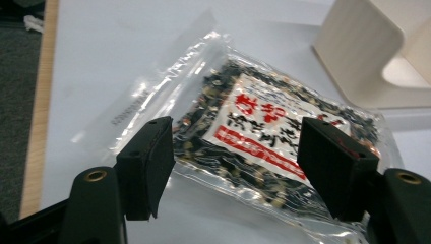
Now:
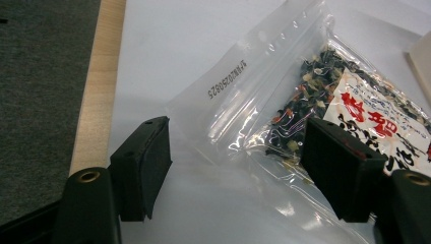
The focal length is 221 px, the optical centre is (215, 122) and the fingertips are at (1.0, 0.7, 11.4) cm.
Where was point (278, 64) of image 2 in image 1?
[179, 86]
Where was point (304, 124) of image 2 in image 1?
[198, 127]
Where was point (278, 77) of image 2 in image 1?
[180, 96]
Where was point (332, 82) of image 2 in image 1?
[227, 89]
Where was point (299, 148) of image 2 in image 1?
[194, 147]
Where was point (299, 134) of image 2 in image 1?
[194, 136]
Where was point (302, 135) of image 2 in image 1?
[196, 136]
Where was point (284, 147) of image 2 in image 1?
[179, 148]
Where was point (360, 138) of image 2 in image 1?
[245, 128]
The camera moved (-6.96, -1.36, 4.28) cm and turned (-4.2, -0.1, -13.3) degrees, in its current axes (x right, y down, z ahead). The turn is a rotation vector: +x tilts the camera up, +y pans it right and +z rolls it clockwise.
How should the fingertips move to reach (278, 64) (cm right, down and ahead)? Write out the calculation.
In image 1: (179, 86)
Lens distortion: small
Without the rotation = (179, 86) rotated by (4.2, 0.1, 13.3) degrees = (190, 62)
Parallax in x = 190 - 278 = -88 px
Pixels from centre = 190 - 215 = -25 px
Depth = (focal length · move right - pixels from centre · move ahead) / parallax = (221 · (-6.96) - (-25) · 4.28) / (-88) = (-1538.16 - (-107)) / (-88) = -1431.16 / (-88) = 16.3 cm
Right of the camera = (x - centre x) · depth / focal length = (278 - 215) · 16.3 / 221 = 4.6 cm
Down from the camera = (y - centre y) · depth / focal length = (64 - 122) · 16.3 / 221 = -4.3 cm
From the fingertips = (right, down, depth) - fingertips = (4.6, -4.3, 16.3) - (1.0, 0.7, 11.4) = (3.6, -5.0, 4.9) cm
If I closed now, would that point be between the fingertips? no
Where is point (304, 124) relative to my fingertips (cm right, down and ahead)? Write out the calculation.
In image 1: (198, 127)
Lens distortion: small
Without the rotation = (198, 127) rotated by (4.2, 0.1, 13.3) degrees = (200, 107)
Parallax in x = 200 - 304 = -104 px
Pixels from centre = 200 - 215 = -15 px
Depth = (focal length · move right - pixels from centre · move ahead) / parallax = (221 · (-6.96) - (-15) · 4.28) / (-104) = (-1538.16 - (-64.2)) / (-104) = -1473.96 / (-104) = 14.2 cm
Right of the camera = (x - centre x) · depth / focal length = (304 - 215) · 14.2 / 221 = 5.7 cm
Down from the camera = (y - centre y) · depth / focal length = (124 - 122) · 14.2 / 221 = 0.1 cm
From the fingertips = (right, down, depth) - fingertips = (5.7, 0.1, 14.2) - (1.0, 0.7, 11.4) = (4.7, -0.6, 2.8) cm
If I closed now, would that point be between the fingertips? no
